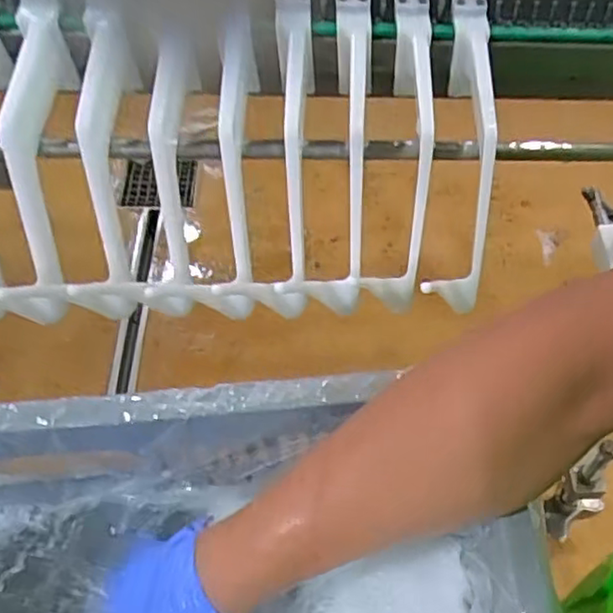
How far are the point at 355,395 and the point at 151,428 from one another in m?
0.11

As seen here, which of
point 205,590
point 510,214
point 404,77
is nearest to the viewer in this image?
point 205,590

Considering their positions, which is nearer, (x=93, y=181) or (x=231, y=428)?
(x=231, y=428)

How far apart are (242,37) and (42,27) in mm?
118

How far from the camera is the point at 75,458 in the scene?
387 millimetres

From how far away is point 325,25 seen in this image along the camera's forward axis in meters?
0.45

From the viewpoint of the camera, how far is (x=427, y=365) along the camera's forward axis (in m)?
0.28

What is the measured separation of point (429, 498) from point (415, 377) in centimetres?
5.7

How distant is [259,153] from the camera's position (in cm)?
42.6

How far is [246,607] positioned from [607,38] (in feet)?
1.39

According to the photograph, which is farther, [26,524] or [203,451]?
[26,524]

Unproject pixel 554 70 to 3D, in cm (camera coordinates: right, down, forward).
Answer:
(17.6, -16.5, 46.1)

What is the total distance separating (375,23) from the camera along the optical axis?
451 mm

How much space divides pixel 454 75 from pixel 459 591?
1.110ft

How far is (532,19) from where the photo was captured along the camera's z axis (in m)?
0.45

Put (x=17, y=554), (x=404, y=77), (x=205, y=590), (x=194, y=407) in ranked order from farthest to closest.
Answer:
(x=404, y=77) > (x=17, y=554) > (x=194, y=407) > (x=205, y=590)

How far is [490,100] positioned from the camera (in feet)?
1.28

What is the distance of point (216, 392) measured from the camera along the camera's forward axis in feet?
1.19

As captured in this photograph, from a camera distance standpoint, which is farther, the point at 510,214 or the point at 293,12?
the point at 510,214

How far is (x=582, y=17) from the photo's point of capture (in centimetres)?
44.8

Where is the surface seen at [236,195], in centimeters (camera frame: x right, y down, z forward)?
(-4.0, -6.6, 42.0)

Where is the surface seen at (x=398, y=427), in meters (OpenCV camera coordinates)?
(0.041, 0.054, 0.284)

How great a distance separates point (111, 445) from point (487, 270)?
5.629ft
